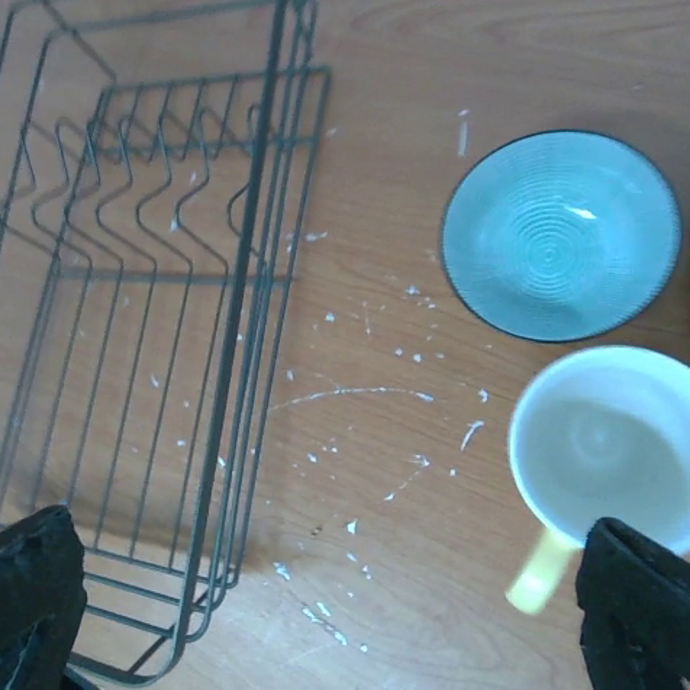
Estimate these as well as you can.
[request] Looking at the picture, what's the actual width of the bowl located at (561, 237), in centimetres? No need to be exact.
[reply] 11 centimetres
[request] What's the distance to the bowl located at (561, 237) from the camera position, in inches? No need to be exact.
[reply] 13 inches
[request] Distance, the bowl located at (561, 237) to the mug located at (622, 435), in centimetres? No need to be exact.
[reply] 11 centimetres
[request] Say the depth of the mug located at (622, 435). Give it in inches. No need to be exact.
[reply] 12 inches
